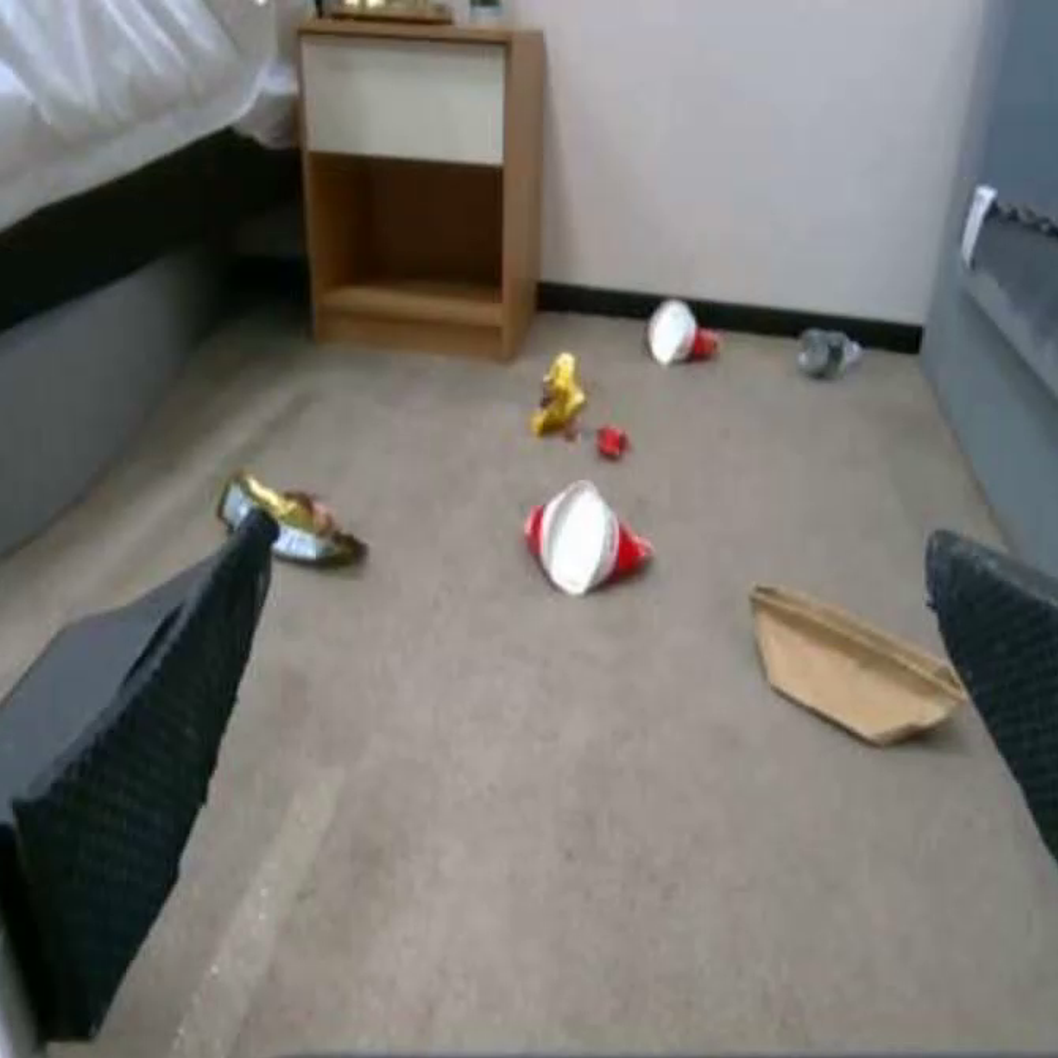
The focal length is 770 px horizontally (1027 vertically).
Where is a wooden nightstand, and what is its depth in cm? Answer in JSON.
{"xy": [419, 116], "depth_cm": 127.7}
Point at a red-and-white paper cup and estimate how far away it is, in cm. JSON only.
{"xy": [581, 547], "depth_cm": 89.4}
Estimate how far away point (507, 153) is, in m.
1.30
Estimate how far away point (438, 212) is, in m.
1.58
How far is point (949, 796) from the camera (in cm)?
67.3
